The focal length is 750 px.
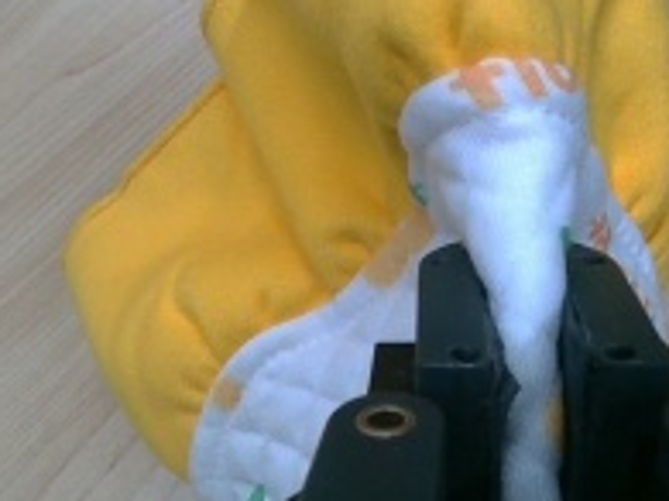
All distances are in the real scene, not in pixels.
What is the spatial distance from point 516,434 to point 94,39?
246 millimetres

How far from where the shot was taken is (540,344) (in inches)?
3.44

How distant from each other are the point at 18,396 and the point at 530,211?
0.19m

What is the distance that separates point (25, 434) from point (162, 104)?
116mm

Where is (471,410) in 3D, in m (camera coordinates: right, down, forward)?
(0.015, 0.017, 0.077)

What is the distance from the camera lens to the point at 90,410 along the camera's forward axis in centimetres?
23.0

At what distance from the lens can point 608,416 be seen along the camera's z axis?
7.5 cm

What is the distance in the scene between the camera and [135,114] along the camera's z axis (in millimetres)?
269

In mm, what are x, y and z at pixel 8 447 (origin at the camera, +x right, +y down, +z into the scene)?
(-93, 57, 229)

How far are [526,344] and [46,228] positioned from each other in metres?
0.20

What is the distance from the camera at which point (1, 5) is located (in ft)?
0.97

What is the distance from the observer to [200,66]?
0.27 metres

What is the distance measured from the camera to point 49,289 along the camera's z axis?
0.25m

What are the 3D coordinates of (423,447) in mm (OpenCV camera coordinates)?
(8, 18, 67)

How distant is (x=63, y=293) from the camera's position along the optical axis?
0.25m

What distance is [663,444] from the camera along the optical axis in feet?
0.22
